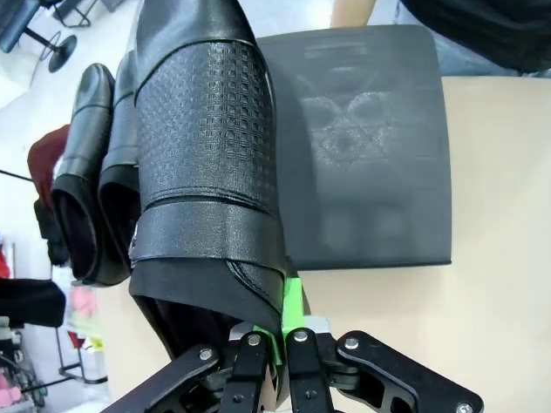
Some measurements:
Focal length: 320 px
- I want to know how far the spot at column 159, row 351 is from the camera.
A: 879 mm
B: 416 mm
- B
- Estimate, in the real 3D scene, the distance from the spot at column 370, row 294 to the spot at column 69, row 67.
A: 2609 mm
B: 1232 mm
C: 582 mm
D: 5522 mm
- A
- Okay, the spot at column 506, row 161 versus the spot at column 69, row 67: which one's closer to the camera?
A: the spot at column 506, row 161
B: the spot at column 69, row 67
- A
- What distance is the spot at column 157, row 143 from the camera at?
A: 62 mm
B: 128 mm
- B
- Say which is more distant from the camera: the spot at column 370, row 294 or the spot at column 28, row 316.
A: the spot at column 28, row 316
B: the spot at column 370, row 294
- A
